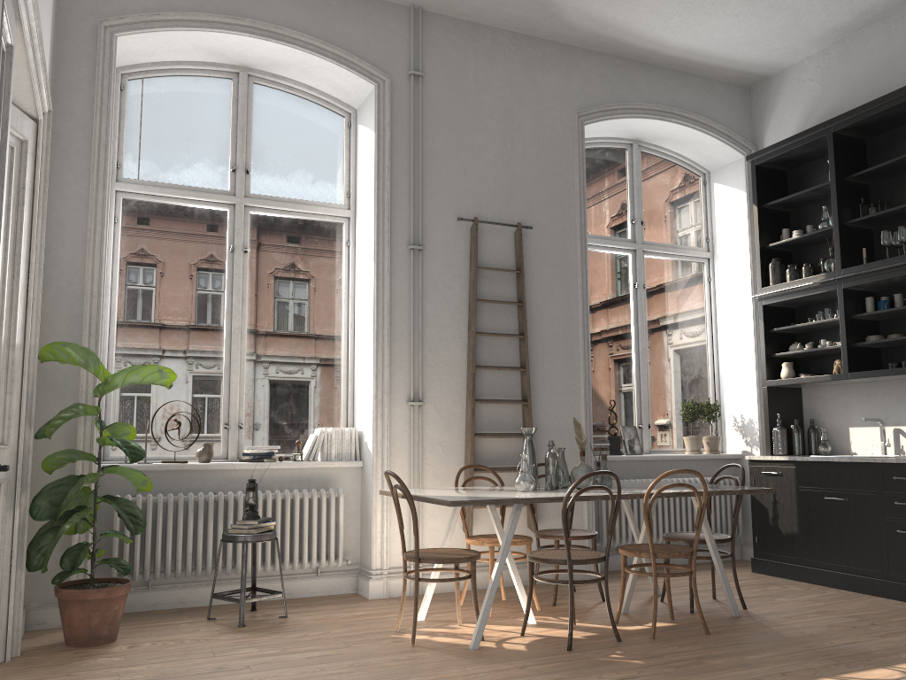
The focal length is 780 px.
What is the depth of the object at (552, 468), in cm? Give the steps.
Edge pixels: (551, 440), (552, 490)
Physical size ≈ 31.2 cm
Size in the image = √((552 − 551)² + (490 − 440)²) = 50 px
Depth = focal length × physical size / size in the image = 780 × 31.2 / 50 = 486.7 cm
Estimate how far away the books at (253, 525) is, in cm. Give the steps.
Edge pixels: (230, 526), (275, 526)
Physical size ≈ 28.1 cm
Size in the image = 275 − 230 = 45 px
Depth = focal length × physical size / size in the image = 780 × 28.1 / 45 = 487.1 cm
